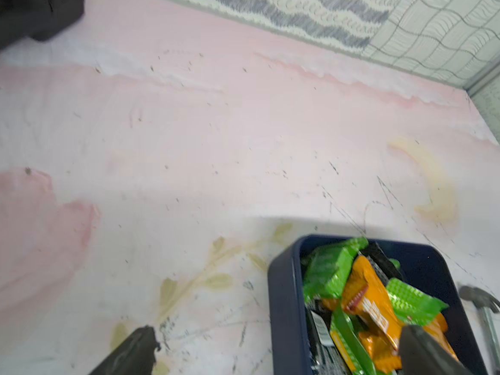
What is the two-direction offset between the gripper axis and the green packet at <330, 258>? 48 millimetres to the right / 88 millimetres down
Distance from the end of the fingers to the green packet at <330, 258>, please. ~170 millimetres
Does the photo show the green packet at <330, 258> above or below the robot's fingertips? above
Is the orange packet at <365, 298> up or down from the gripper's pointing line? down
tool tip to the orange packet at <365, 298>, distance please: ~165 millimetres
